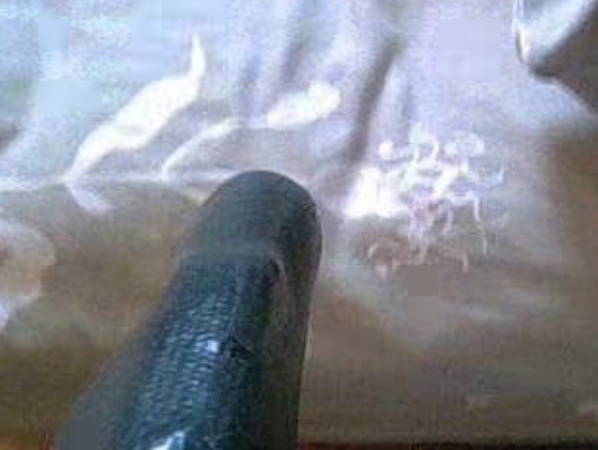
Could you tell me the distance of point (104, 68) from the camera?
316 mm

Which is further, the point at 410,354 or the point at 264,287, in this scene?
the point at 410,354

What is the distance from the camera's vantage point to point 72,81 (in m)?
0.32

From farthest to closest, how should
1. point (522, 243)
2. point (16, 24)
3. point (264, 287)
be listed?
1. point (16, 24)
2. point (522, 243)
3. point (264, 287)

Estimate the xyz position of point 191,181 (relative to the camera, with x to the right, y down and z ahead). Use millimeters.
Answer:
(-39, -16, 297)

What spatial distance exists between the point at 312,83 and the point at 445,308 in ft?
0.33

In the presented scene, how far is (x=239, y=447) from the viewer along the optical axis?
0.06m

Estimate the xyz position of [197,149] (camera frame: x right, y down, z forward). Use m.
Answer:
(-0.038, -0.029, 0.300)

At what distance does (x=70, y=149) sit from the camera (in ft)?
1.01

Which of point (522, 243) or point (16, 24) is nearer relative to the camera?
point (522, 243)

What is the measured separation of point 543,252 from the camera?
0.28 meters

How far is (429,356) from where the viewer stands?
0.981 ft

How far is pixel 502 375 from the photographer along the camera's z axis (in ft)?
0.99

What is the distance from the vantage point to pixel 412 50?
0.30 metres

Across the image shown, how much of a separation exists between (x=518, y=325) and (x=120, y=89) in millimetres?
178

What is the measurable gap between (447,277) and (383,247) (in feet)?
0.09

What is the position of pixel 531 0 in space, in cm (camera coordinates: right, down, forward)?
(7.1, -6.9, 23.0)

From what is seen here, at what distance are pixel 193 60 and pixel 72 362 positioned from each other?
0.12 metres

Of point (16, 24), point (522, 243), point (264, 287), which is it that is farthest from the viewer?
point (16, 24)

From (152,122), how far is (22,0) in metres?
0.08

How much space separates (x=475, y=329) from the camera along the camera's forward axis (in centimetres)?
29.2

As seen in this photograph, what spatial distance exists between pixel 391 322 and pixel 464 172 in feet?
0.20
